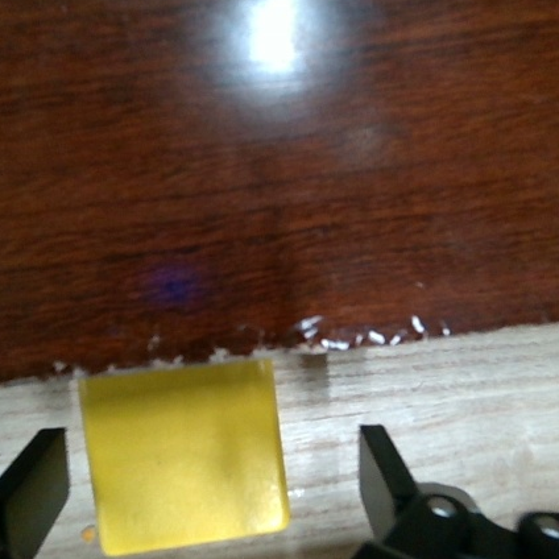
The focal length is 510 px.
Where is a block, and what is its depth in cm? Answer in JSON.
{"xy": [185, 455], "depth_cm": 12.9}
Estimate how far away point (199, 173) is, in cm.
9.1
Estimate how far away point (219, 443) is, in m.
0.130
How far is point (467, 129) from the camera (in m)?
0.093
